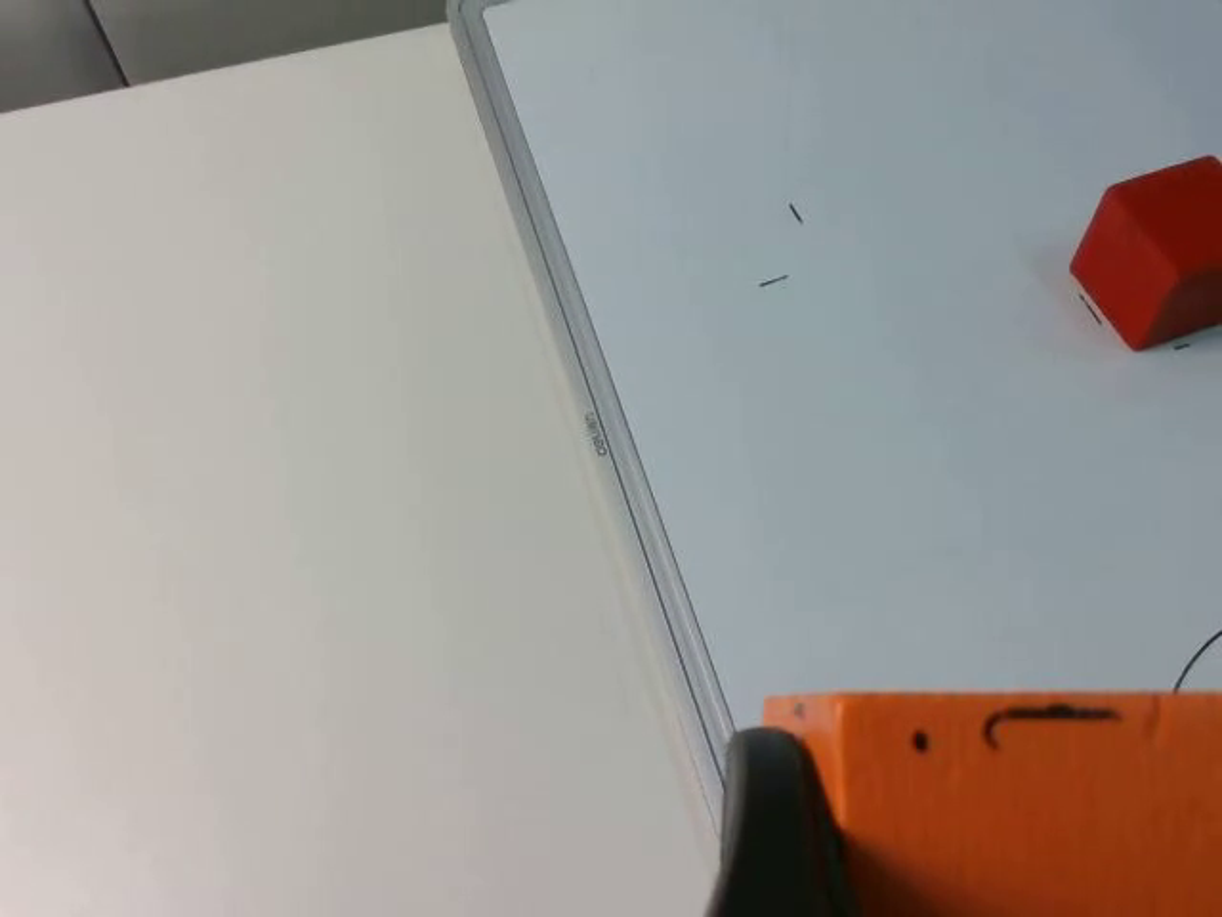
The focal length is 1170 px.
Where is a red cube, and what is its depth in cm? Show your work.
Position in the image: (1156, 251)
Edge pixels: (1145, 174), (1145, 348)
Apparent size = 348 - 174 = 174 px
True size ≈ 7.0 cm
Depth = focal length × true size / apparent size = 1170 × 7.0 / 174 = 47.1 cm
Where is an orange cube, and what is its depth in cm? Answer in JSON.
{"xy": [1012, 784], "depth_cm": 10.3}
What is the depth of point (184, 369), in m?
0.518
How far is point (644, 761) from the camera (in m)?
0.417
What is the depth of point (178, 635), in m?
0.451
